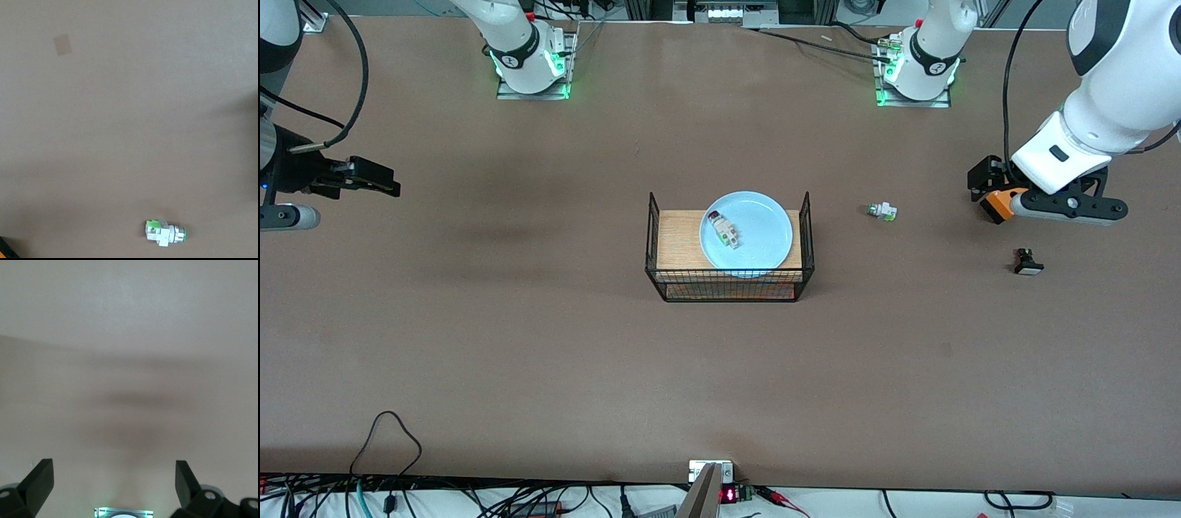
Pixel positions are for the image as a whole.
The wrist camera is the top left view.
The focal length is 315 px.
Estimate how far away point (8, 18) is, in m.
0.493
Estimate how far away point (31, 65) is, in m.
0.503
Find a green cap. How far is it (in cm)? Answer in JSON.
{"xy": [166, 232], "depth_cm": 50.0}
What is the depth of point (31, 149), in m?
0.526
